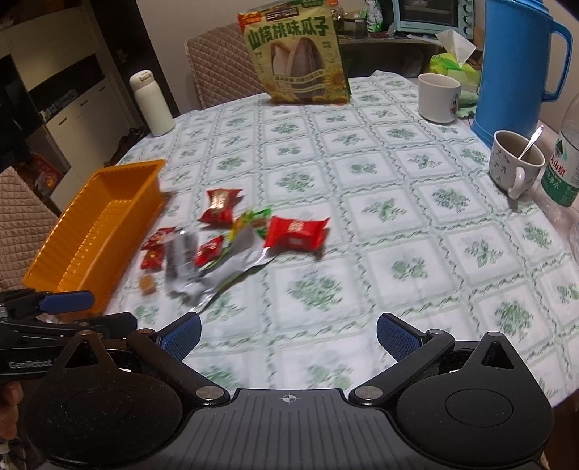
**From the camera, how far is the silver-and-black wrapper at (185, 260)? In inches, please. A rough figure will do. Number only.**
12

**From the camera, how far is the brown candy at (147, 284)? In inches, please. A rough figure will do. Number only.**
12

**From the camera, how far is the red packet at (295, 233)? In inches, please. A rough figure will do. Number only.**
11

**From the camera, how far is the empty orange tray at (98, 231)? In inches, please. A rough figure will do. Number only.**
16

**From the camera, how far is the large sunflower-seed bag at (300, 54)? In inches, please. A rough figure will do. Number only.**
17

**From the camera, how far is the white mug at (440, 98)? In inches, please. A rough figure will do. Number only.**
15

